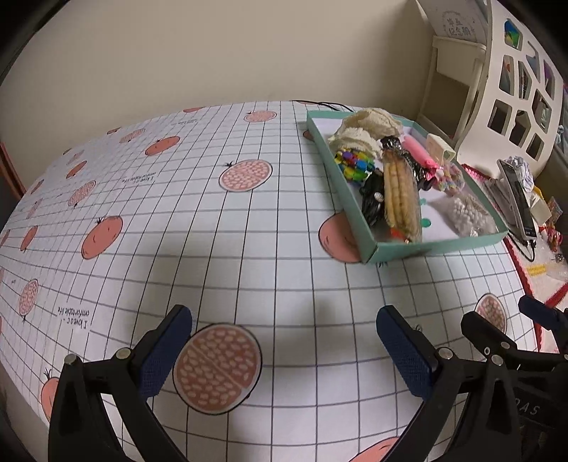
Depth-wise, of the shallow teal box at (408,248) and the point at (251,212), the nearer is the shallow teal box at (408,248).
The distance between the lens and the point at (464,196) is 19.6 cm.
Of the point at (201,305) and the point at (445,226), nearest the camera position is the point at (201,305).
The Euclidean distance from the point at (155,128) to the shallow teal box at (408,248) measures 53.9 cm.
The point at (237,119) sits 37.4 cm from the camera.
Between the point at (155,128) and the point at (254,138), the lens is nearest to the point at (254,138).
